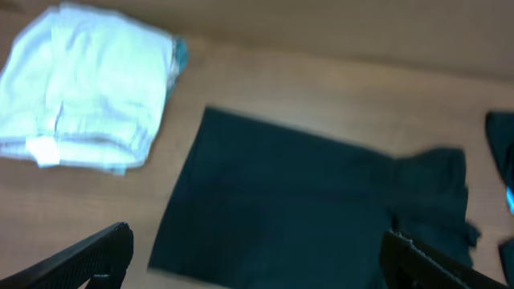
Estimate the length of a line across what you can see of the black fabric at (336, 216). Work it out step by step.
Actual size ≈ 61.2 cm
Edge pixels: (174, 190), (475, 240)
Size in the image = √((475 - 174)² + (240 - 190)²) = 305 px
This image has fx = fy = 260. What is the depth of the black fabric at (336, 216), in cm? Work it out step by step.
Depth = focal length · actual size / size in the image = 260 · 61.2 / 305 = 52.2 cm
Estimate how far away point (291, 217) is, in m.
0.510
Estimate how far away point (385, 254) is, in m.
0.093
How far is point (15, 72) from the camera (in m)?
0.419
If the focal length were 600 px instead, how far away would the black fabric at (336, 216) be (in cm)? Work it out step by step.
Depth = focal length · actual size / size in the image = 600 · 61.2 / 305 = 120.4 cm
